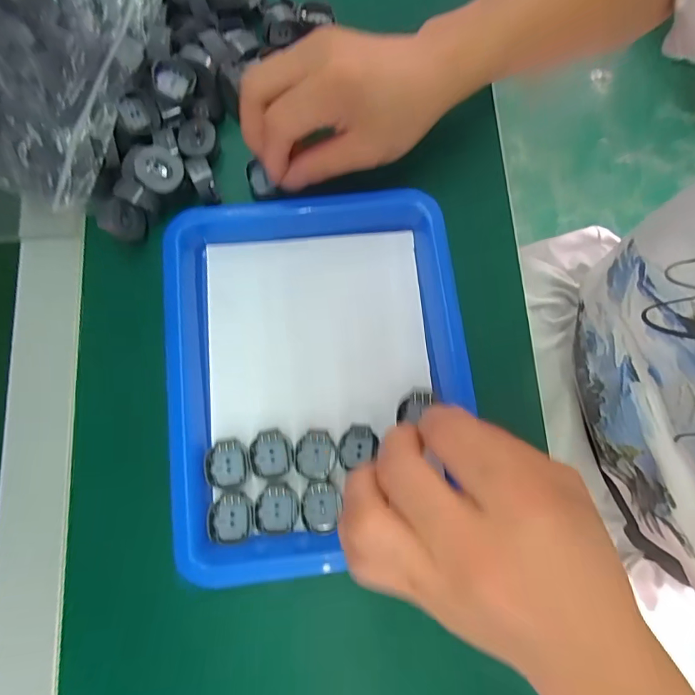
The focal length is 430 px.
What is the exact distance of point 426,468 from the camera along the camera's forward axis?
0.171m

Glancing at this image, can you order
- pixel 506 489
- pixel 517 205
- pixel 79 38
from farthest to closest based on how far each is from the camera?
pixel 517 205
pixel 79 38
pixel 506 489

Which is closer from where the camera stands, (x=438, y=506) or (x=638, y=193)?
(x=438, y=506)

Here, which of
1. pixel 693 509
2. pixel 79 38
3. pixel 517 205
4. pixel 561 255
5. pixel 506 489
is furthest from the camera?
pixel 517 205

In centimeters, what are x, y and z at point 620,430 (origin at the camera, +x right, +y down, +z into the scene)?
(17.5, 5.3, 27.2)

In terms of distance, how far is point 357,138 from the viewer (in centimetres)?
24.4

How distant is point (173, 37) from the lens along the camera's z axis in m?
0.283

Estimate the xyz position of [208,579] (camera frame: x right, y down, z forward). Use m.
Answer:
(-0.072, 0.120, 0.220)

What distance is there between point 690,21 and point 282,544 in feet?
1.337

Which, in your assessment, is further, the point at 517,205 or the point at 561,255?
the point at 517,205

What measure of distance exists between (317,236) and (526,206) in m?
0.982

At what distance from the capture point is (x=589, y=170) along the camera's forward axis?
1144mm

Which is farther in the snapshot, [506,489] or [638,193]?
[638,193]

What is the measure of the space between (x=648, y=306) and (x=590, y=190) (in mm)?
1067

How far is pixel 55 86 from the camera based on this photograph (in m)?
0.257

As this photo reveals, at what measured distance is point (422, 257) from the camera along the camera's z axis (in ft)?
0.927

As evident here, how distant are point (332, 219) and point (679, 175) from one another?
4.249ft

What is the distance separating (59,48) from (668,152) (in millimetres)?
1481

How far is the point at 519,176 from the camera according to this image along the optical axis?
111.1cm

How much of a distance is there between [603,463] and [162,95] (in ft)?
1.227

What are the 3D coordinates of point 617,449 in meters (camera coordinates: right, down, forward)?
(0.174, 0.065, 0.274)

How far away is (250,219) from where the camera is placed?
0.273 metres

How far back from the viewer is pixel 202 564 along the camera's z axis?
224 millimetres
